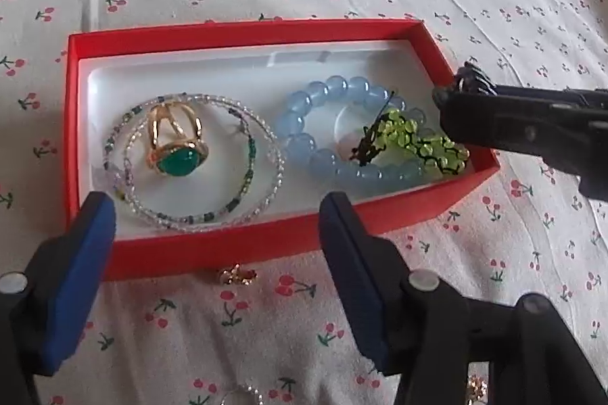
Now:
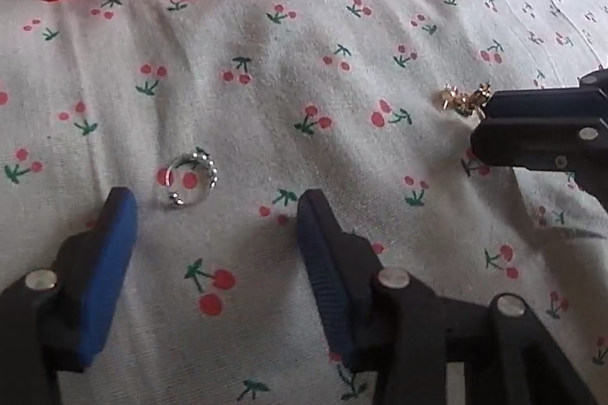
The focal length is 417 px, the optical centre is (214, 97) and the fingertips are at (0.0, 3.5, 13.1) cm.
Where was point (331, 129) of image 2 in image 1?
out of view
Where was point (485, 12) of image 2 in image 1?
[528, 276]
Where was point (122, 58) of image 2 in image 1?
[176, 373]
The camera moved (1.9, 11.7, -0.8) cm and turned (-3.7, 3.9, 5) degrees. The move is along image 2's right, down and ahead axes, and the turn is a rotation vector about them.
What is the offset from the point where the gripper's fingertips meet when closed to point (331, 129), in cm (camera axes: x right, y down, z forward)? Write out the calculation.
In image 1: out of view, so can't triangulate
Depth by eye ~ 14.0 cm
Right of the camera = (x - centre x) * depth / focal length = (331 - 214) * 14.0 / 417 = 3.9 cm
Down from the camera = (y - centre y) * depth / focal length = (129 - 97) * 14.0 / 417 = 1.1 cm
From the fingertips = (right, down, depth) - fingertips = (3.9, 1.1, 14.0) - (0.0, 3.5, 13.1) = (3.9, -2.4, 0.9) cm
Is that point where the fingertips would close? no
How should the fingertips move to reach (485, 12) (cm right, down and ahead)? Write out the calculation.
In image 1: (528, 276)
Lens distortion: too large to triangulate
Depth by eye ~ 18.7 cm
Right of the camera ~ 14.7 cm
Down from the camera ~ -4.6 cm
From the fingertips = (right, down, depth) - fingertips = (14.7, -4.6, 18.7) - (0.0, 3.5, 13.1) = (14.7, -8.1, 5.6) cm
Is that point where the fingertips would close? no
